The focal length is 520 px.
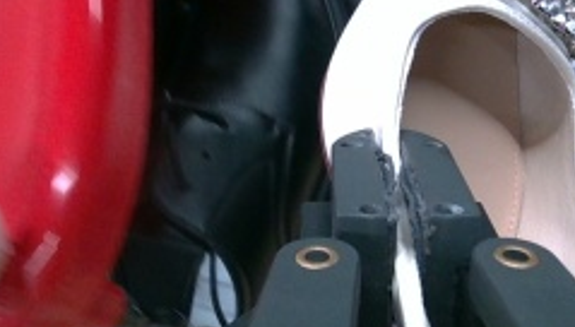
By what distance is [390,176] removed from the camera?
9.6cm

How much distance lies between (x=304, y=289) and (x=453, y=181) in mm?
37

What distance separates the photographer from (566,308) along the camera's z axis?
59mm

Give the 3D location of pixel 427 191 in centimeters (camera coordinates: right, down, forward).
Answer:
(2.4, 0.5, 8.7)

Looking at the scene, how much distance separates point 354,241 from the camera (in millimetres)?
82

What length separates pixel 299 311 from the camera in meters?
0.064

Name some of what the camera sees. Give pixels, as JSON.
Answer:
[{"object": "white high-heeled shoe", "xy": [489, 75]}]

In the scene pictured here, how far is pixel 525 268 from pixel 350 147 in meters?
0.048

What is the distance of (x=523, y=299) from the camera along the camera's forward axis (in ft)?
0.203

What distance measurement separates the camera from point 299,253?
76 millimetres

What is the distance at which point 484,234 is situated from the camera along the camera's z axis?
0.080m

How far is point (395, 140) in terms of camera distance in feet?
0.367

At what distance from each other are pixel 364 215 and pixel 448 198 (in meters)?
0.015

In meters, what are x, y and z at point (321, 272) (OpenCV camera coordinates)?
(0.005, 0.015, 0.071)

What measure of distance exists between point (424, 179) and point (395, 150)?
0.066 feet
